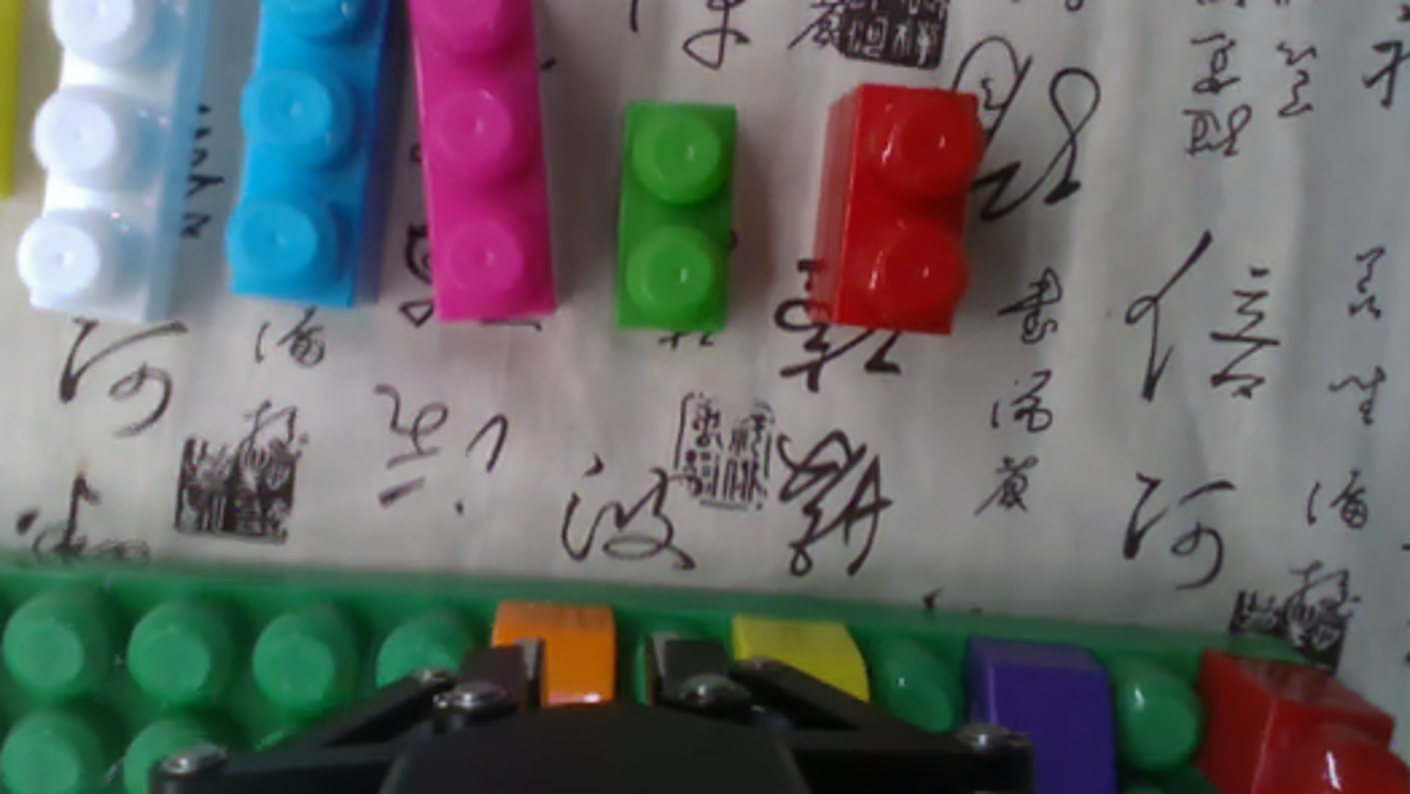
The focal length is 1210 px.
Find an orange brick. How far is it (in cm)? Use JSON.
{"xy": [571, 628], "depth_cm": 31.4}
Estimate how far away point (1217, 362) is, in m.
0.355
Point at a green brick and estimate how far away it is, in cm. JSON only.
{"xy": [76, 668], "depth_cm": 31.2}
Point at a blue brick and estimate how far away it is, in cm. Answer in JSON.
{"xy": [321, 98], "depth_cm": 28.9}
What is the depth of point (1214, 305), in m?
0.354
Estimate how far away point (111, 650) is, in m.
0.319
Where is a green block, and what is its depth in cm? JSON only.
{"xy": [679, 135], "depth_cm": 31.1}
